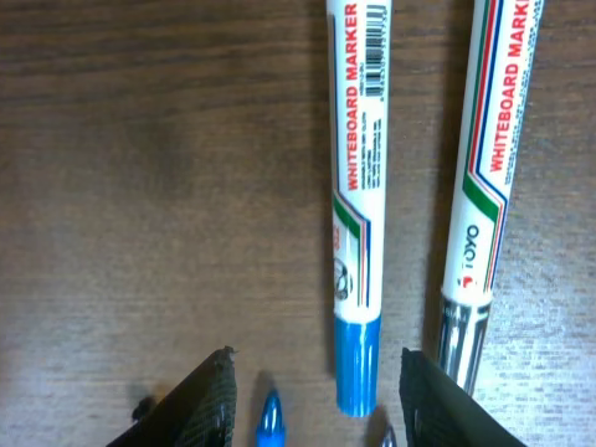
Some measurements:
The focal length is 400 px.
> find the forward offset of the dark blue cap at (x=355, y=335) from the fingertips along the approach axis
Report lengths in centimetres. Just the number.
2.9
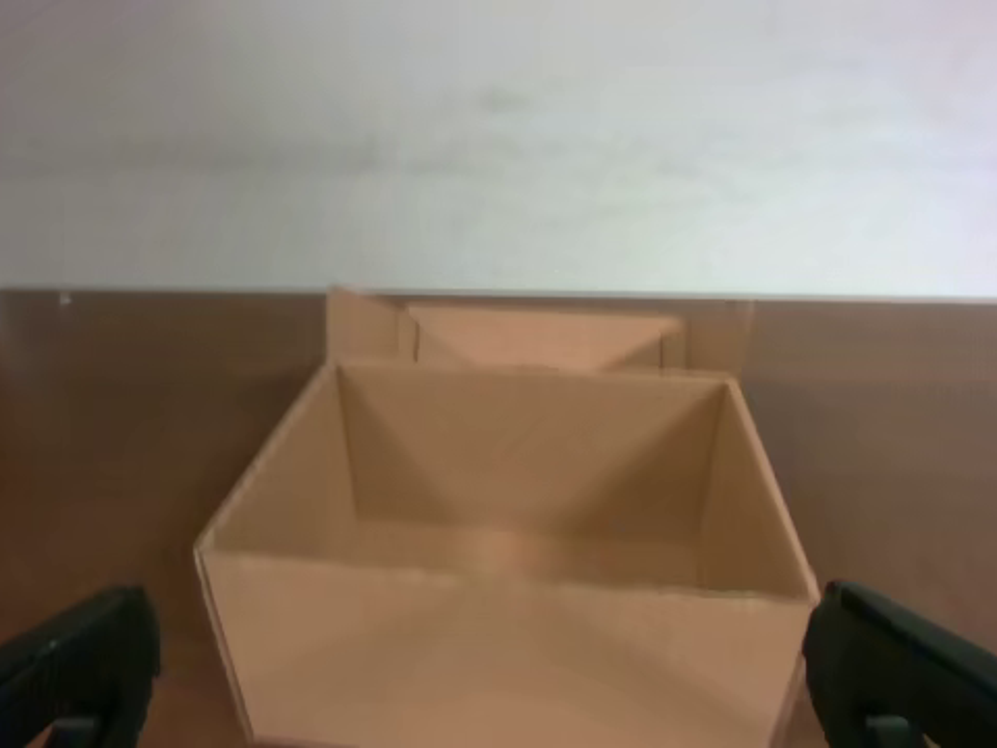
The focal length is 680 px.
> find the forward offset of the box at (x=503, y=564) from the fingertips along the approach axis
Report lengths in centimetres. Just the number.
20.0
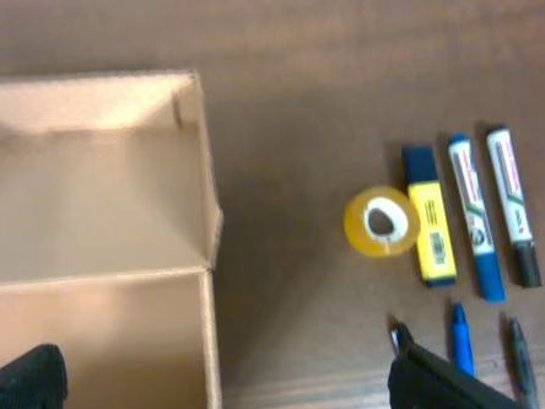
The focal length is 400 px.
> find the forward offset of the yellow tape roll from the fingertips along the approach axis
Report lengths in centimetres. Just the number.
22.6
